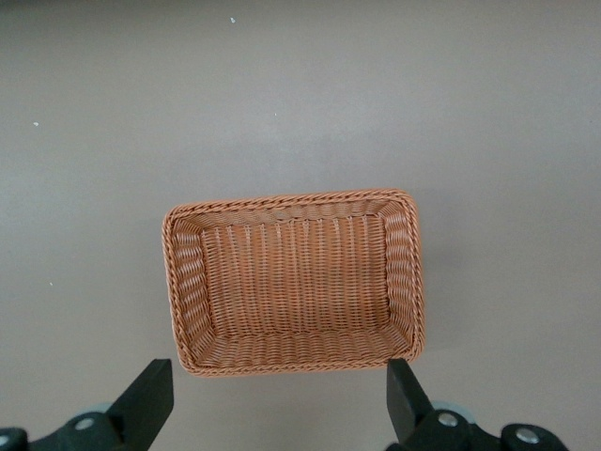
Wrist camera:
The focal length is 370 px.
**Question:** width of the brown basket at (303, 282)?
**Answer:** 0.234 meters.

